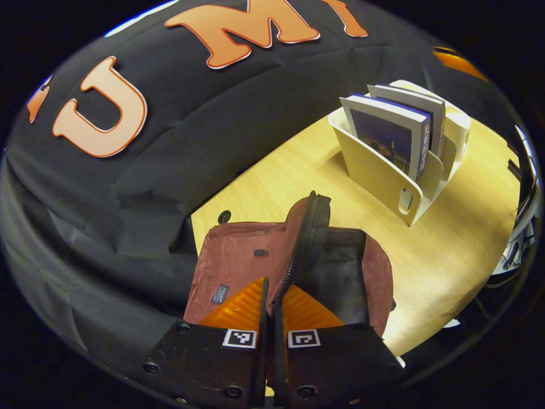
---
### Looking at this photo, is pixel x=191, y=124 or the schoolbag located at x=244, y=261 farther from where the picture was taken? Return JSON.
{"value": "pixel x=191, y=124"}

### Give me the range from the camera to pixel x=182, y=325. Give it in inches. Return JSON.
{"value_in": 2.4}

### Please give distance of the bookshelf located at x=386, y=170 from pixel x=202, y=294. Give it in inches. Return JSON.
{"value_in": 18.5}

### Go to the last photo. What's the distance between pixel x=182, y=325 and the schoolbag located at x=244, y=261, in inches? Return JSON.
{"value_in": 11.8}

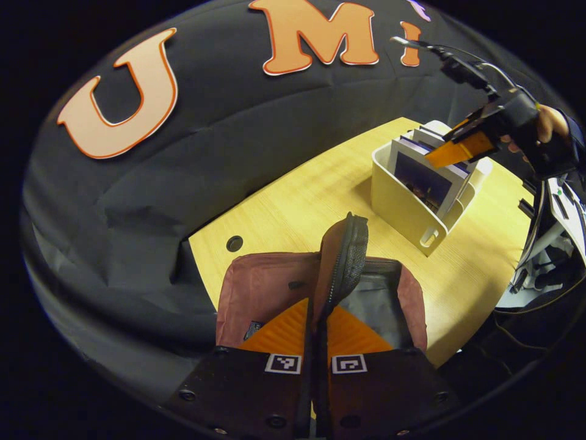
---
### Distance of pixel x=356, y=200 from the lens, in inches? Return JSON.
{"value_in": 22.0}

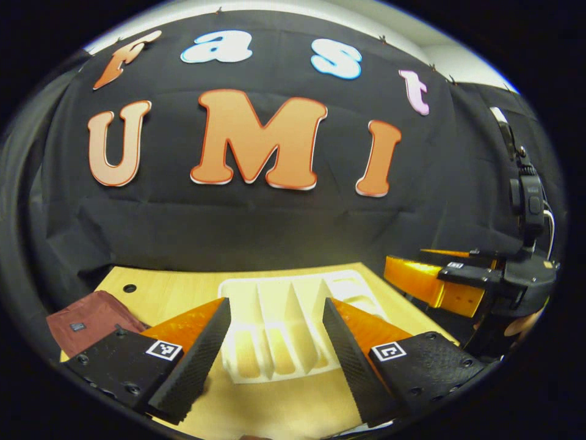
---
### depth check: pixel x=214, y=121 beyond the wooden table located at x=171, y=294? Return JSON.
{"value": false}

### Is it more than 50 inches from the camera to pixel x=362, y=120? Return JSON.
{"value": false}

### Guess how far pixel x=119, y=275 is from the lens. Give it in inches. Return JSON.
{"value_in": 21.1}

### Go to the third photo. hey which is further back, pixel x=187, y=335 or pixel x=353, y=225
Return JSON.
{"value": "pixel x=353, y=225"}

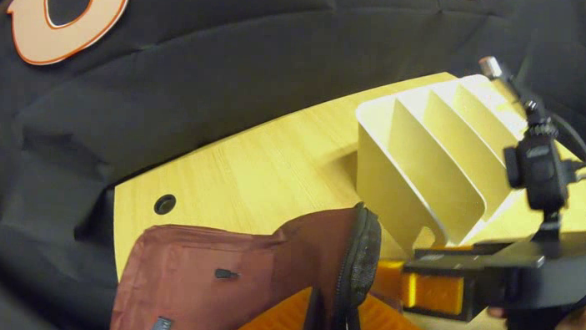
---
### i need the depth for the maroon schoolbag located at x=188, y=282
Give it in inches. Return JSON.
{"value_in": 12.5}

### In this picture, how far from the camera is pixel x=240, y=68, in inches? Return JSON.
{"value_in": 20.1}

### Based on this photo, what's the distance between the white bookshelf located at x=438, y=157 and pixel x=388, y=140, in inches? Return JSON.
{"value_in": 4.8}

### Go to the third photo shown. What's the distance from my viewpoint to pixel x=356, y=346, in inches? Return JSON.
{"value_in": 2.9}

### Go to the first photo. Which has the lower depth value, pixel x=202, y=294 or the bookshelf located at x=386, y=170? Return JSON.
{"value": "bookshelf located at x=386, y=170"}

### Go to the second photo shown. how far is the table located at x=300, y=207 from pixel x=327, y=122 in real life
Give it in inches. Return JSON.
{"value_in": 13.0}

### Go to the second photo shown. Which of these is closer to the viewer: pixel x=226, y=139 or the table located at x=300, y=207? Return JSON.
{"value": "pixel x=226, y=139"}

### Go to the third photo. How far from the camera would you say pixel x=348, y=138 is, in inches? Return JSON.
{"value_in": 21.0}

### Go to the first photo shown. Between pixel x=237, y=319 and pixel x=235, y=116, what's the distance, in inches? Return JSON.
{"value_in": 21.4}

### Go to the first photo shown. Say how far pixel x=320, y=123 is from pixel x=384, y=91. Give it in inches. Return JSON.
{"value_in": 16.6}

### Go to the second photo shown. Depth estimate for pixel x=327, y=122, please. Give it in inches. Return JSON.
{"value_in": 21.5}

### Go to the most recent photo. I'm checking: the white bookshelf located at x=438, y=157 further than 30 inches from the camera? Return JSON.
{"value": false}

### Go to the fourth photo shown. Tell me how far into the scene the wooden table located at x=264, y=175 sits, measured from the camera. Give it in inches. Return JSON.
{"value_in": 22.6}

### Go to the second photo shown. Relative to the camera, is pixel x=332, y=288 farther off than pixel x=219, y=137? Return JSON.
{"value": false}

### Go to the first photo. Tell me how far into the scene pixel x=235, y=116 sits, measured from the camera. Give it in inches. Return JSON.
{"value_in": 18.6}

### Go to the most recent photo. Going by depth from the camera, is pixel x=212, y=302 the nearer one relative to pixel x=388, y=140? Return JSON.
{"value": true}

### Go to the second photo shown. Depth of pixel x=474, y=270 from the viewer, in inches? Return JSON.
{"value_in": 13.2}

